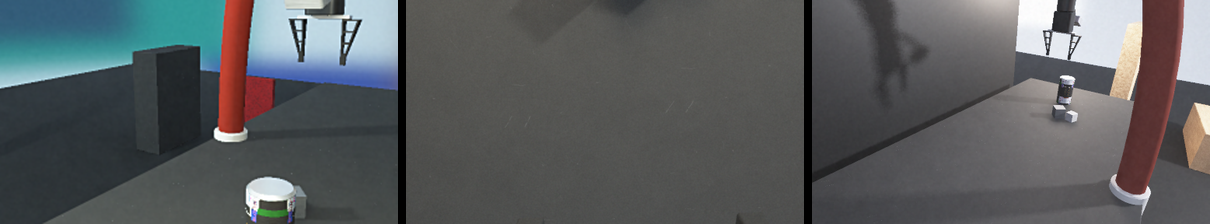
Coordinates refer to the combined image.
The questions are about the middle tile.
Q: Under 24 cm from the camera, point (639, 21)?
A: No.
Q: how far is point (553, 214) from point (588, 126) in real life
Give it in cm.
A: 12.9
Q: Is point (553, 214) in excess of 30 cm from the lens?
A: Yes.
